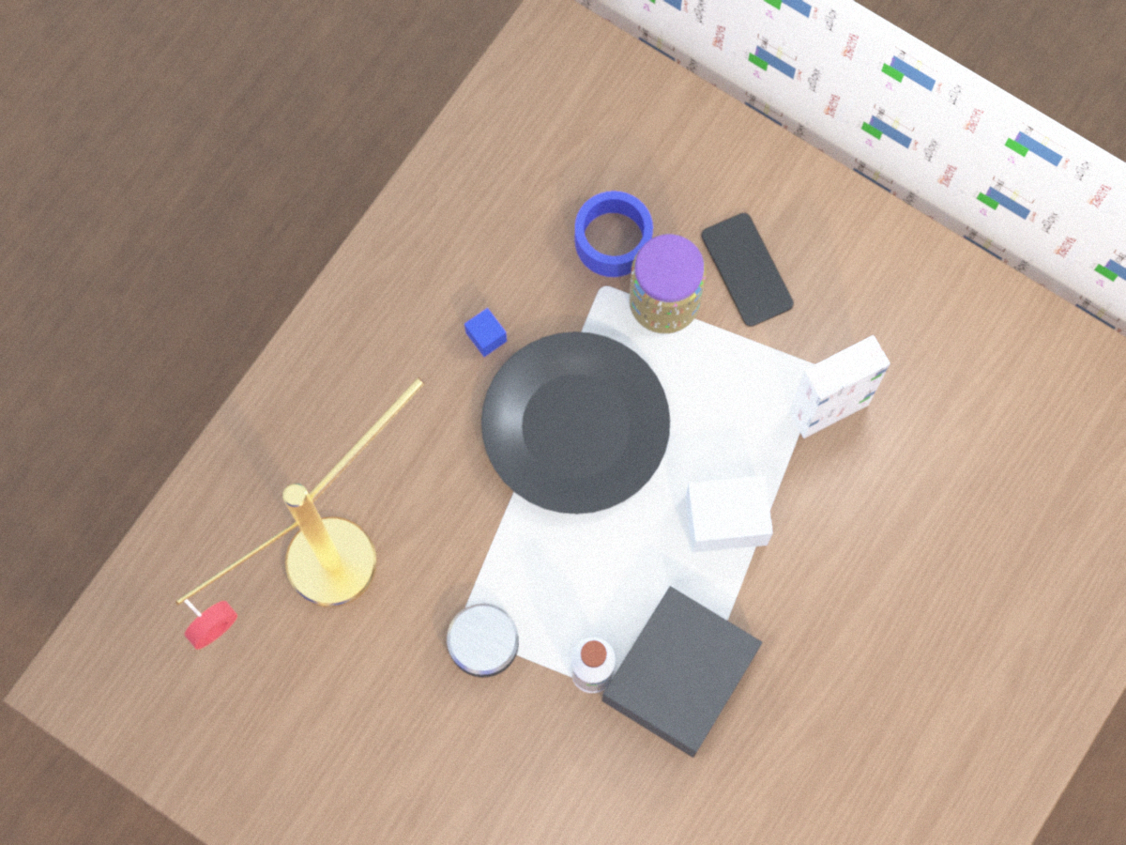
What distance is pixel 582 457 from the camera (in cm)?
252.7

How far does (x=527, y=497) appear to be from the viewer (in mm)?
2495

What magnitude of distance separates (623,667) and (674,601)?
3.86 inches

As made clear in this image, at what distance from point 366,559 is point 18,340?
40.47 inches

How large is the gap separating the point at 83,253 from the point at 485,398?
1.04 metres

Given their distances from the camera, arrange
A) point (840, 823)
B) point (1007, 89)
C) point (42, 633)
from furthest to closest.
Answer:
point (1007, 89), point (42, 633), point (840, 823)

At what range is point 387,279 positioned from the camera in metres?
2.59

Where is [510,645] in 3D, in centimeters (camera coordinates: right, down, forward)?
(-6.2, 26.3, 243.5)

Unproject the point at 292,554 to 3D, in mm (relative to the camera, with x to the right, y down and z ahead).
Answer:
(-327, 159, 2486)

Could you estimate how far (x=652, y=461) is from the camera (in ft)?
8.23

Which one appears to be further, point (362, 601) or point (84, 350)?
point (84, 350)

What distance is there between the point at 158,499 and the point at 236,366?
0.74 metres

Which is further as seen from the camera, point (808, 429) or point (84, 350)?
point (84, 350)

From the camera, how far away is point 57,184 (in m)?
3.32

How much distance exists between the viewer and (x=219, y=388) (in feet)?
10.59

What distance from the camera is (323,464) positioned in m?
2.53

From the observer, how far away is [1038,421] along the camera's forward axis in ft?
8.35
